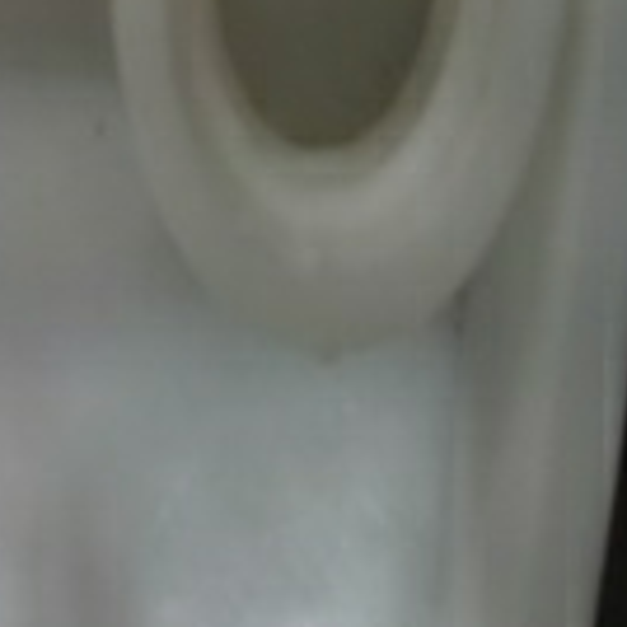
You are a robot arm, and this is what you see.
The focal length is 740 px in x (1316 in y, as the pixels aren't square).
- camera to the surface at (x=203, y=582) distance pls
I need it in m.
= 0.107
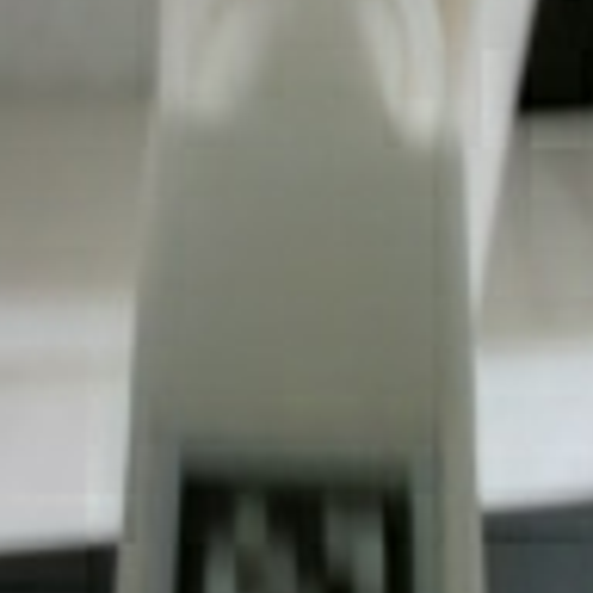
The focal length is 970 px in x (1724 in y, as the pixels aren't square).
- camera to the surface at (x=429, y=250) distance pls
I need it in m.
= 0.091
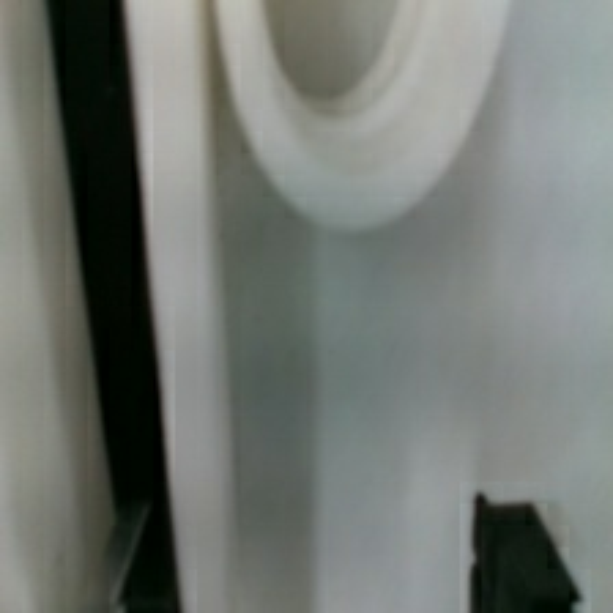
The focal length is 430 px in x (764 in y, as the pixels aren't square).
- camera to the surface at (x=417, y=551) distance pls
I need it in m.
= 0.106
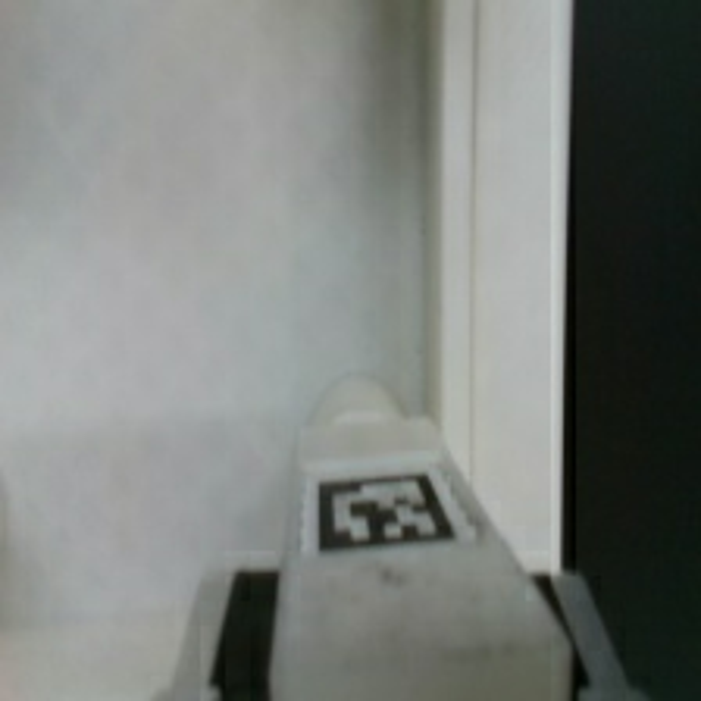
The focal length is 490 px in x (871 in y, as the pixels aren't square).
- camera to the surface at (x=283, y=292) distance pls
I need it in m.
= 0.138
